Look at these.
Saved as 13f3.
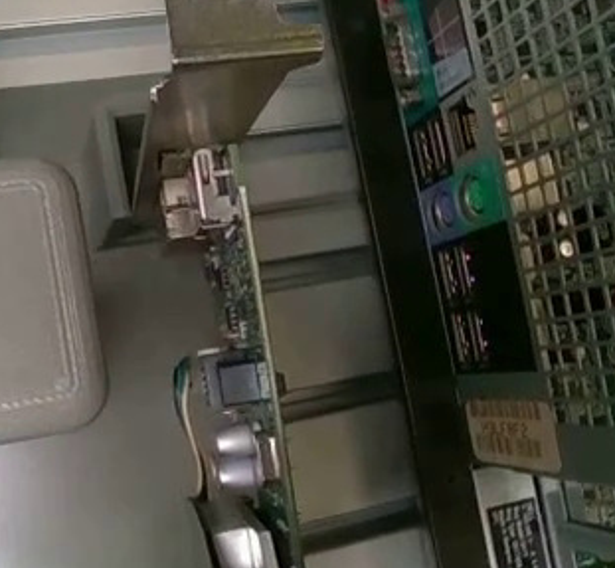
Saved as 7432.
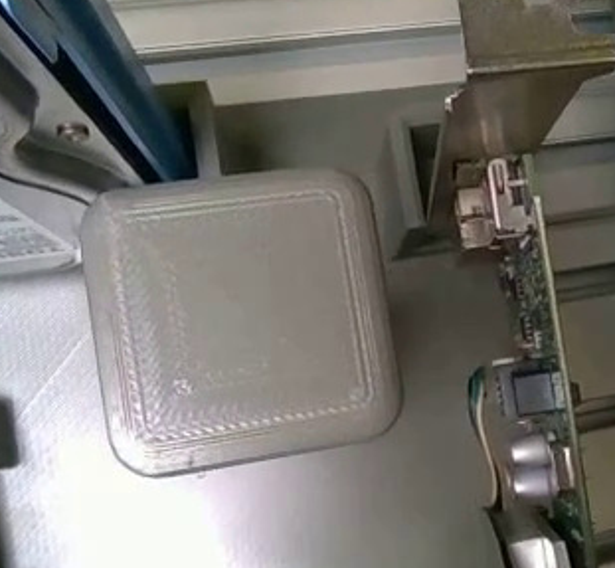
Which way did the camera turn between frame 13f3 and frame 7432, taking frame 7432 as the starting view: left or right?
Right
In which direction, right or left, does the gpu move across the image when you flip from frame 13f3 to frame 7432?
Right
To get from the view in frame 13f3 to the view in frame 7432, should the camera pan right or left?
Left
